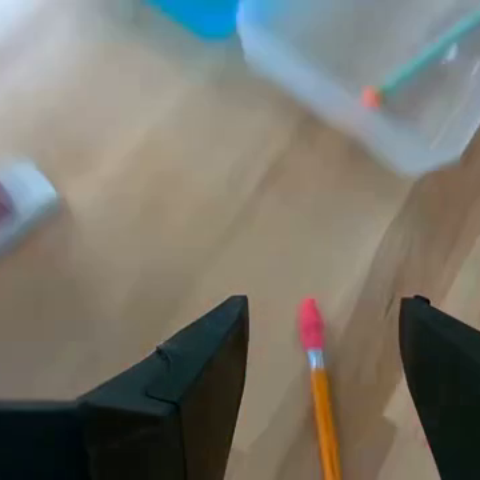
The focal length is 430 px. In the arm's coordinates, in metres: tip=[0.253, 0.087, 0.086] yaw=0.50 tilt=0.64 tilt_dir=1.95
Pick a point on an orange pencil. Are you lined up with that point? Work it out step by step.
Orange pencil: pixel (311, 324)
Going straight down, the gripper lands at: (294, 344)
Error right in the picture ~ 0.008 m
Error up in the picture ~ 0.010 m
Picture right, in the arm's axes = (cos(yaw), sin(yaw)) = (cos(0.50), sin(0.50)) = (0.878, 0.479)
Picture up, in the arm's axes = (-sin(yaw), cos(yaw)) = (-0.479, 0.878)
Move = error right * picture right + error up * picture up = 0.008 * (0.878, 0.479) + 0.010 * (-0.479, 0.878) = (0.002, 0.013) m
Target = tip + move = (0.253, 0.087) + (0.002, 0.013) = (0.255, 0.100) m
Length of the move = sqrt(0.002**2 + 0.013**2) = 0.013 m
Lined up (within 0.02 m)? 0.013 < 0.02, so yes
